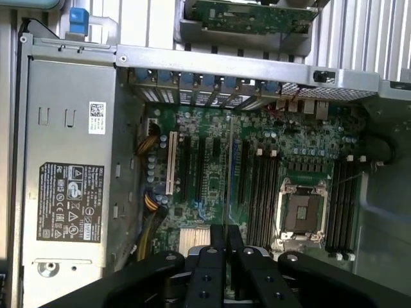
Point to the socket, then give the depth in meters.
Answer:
[301, 214], 0.374 meters

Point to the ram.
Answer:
[229,173]

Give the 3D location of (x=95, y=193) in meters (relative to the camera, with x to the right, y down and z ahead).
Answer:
(-0.090, 0.030, 0.206)

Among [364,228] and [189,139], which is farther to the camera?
[364,228]

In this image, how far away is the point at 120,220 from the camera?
250 millimetres

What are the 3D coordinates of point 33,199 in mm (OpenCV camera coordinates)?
(-137, 34, 200)

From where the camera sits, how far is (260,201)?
36.7 centimetres

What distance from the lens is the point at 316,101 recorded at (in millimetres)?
338

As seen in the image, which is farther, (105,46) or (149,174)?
(149,174)

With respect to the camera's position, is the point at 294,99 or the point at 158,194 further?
the point at 158,194

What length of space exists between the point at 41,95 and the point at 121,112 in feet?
0.204

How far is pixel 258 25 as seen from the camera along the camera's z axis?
333 millimetres

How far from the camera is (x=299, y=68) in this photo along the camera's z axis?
0.211m

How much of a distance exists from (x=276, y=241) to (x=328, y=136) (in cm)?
17.3

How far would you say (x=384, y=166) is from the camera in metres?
0.348

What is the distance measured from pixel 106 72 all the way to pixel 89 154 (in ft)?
0.219

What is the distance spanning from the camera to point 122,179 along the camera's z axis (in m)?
0.247

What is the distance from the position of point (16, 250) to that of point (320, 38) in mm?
460

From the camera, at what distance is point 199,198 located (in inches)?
13.91
